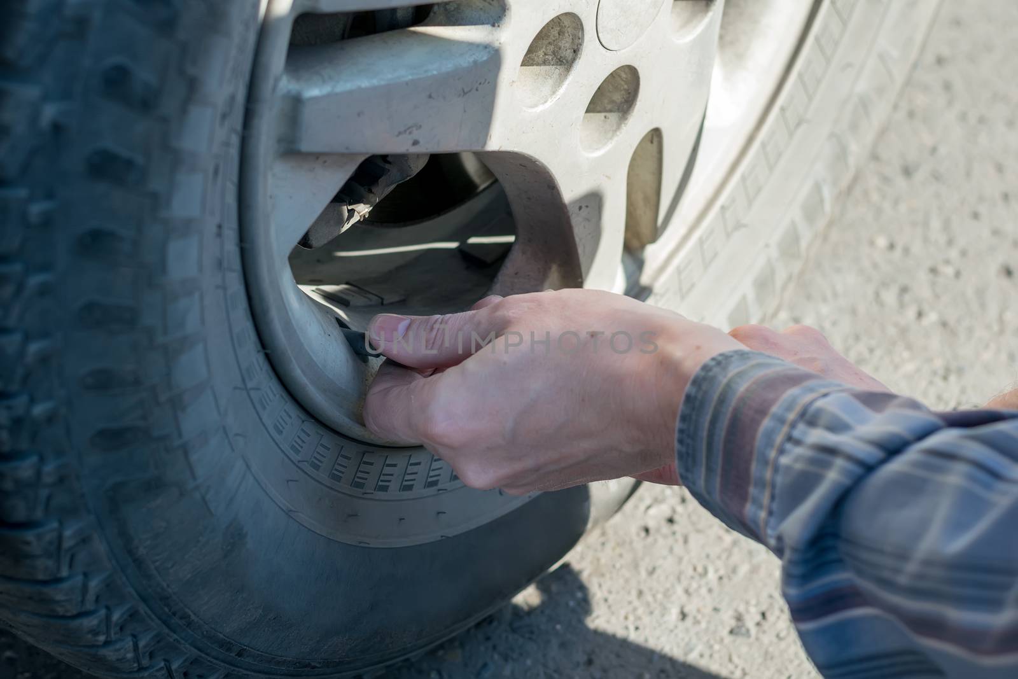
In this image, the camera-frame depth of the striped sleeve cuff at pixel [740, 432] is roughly 0.750 meters.
